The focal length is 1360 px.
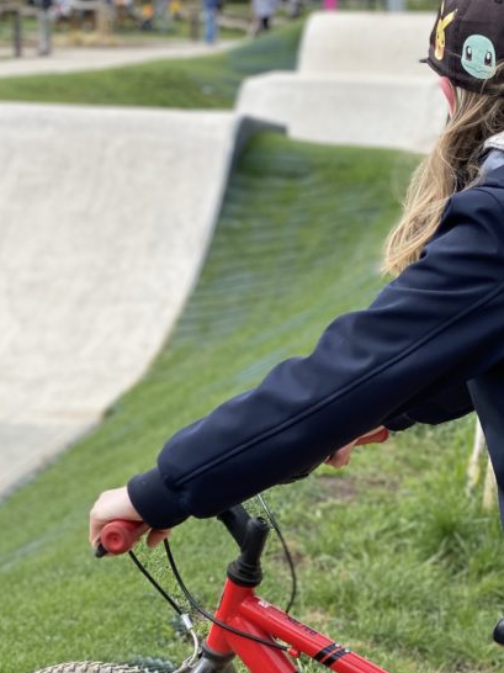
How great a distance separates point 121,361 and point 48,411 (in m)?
1.14

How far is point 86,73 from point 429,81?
7007mm

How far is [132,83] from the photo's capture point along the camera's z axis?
25723 millimetres

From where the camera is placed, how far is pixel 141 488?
2056mm

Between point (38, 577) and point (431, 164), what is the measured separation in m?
4.01

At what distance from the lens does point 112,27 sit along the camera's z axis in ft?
137

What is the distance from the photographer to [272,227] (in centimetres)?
1469

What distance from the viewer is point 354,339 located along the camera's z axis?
1915 mm

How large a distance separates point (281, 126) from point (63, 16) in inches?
957

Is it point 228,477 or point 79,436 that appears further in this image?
point 79,436

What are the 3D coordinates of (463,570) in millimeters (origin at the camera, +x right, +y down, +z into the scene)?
(761, 840, 4847)

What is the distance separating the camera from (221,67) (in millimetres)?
30110

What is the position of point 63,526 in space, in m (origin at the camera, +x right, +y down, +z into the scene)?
(-1.00, 1.01, 7.30)

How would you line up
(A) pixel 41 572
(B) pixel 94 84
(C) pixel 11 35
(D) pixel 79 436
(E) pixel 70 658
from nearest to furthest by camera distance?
(E) pixel 70 658 → (A) pixel 41 572 → (D) pixel 79 436 → (B) pixel 94 84 → (C) pixel 11 35

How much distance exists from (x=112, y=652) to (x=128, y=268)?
9.71 metres

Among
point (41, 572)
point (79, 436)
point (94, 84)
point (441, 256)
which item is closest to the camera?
point (441, 256)

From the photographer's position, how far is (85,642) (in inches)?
169

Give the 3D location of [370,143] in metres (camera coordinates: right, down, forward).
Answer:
(1.72, -2.80, 19.74)

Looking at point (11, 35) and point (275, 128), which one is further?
point (11, 35)

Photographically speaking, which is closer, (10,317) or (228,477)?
(228,477)

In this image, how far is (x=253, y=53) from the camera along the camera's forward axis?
32.1 meters

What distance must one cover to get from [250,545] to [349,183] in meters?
13.7

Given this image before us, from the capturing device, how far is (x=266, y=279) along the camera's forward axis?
527 inches
